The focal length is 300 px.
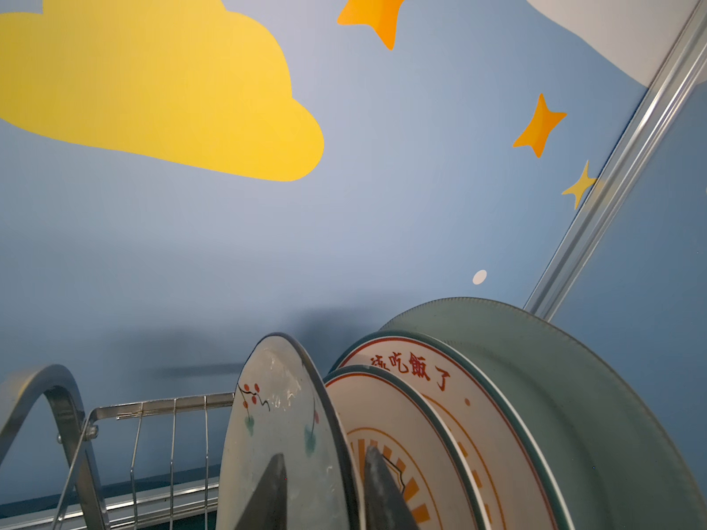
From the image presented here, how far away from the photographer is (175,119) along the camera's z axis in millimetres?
232

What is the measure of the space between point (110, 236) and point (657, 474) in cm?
35.6

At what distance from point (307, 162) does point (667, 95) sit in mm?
494

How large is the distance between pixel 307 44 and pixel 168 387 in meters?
0.358

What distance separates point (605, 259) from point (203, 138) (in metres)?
0.588

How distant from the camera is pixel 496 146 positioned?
0.388 m

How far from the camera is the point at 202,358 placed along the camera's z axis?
12.85 inches

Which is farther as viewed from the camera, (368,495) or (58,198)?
(58,198)

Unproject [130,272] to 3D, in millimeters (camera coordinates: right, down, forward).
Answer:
(-210, 6, 257)

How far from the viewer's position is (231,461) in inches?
7.57

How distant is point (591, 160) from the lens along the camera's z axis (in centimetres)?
47.4

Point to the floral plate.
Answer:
(281, 426)

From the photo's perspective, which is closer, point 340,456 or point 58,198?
point 340,456

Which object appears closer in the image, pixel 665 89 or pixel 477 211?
pixel 477 211

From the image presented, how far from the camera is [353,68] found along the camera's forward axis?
27.8 centimetres

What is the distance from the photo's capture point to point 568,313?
54.4cm

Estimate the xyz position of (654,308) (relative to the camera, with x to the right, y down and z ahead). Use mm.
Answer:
(416, 59, 462)

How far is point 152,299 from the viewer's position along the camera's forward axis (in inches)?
10.83
